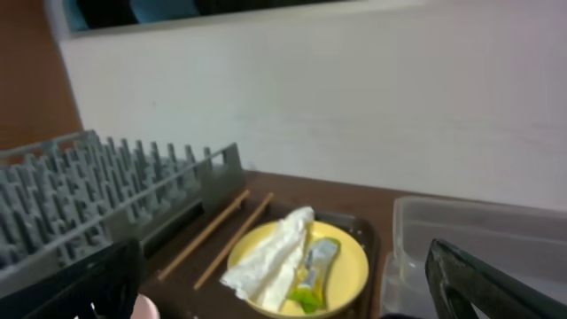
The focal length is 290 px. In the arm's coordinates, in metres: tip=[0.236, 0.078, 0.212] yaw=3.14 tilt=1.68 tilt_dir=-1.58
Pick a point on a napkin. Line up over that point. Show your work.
Napkin: at (265, 257)
Where the gripper would land: below the image
Offset right in the image ≈ -0.038 m
Offset up in the image ≈ 0.240 m
Image right, in the arm's axes = (cos(yaw), sin(yaw)) = (cos(3.14), sin(3.14)) = (-1.000, 0.002)
Image up, in the arm's axes = (-sin(yaw), cos(yaw)) = (-0.002, -1.000)
Move = offset right · image right + offset up · image up = -0.038 · (-1.000, 0.002) + 0.240 · (-0.002, -1.000) = (0.038, -0.240) m
New position = tip + move = (0.236, 0.078) + (0.038, -0.240) = (0.274, -0.162) m
Length of the move = √(0.038² + (-0.240)²) = 0.243 m
Already lined up (within 0.02 m)? 0.243 ≥ 0.02, so no
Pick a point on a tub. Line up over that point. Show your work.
Tub: at (479, 239)
Where the gripper would land: below the image
Offset right in the image ≈ 0.229 m
Offset up in the image ≈ 0.222 m
Image right, in the arm's axes = (cos(yaw), sin(yaw)) = (cos(3.14), sin(3.14)) = (-1.000, 0.002)
Image up, in the arm's axes = (-sin(yaw), cos(yaw)) = (-0.002, -1.000)
Move = offset right · image right + offset up · image up = 0.229 · (-1.000, 0.002) + 0.222 · (-0.002, -1.000) = (-0.229, -0.222) m
New position = tip + move = (0.236, 0.078) + (-0.229, -0.222) = (0.007, -0.144) m
Length of the move = √((-0.229)² + (-0.222)²) = 0.319 m
Already lined up (within 0.02 m)? 0.319 ≥ 0.02, so no
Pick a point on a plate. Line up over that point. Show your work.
Plate: at (345, 252)
Where the gripper would land: below the image
Offset right in the image ≈ 0.072 m
Offset up in the image ≈ 0.266 m
Image right, in the arm's axes = (cos(yaw), sin(yaw)) = (cos(3.14), sin(3.14)) = (-1.000, 0.002)
Image up, in the arm's axes = (-sin(yaw), cos(yaw)) = (-0.002, -1.000)
Move = offset right · image right + offset up · image up = 0.072 · (-1.000, 0.002) + 0.266 · (-0.002, -1.000) = (-0.073, -0.266) m
New position = tip + move = (0.236, 0.078) + (-0.073, -0.266) = (0.163, -0.188) m
Length of the move = √((-0.073)² + (-0.266)²) = 0.276 m
Already lined up (within 0.02 m)? 0.276 ≥ 0.02, so no
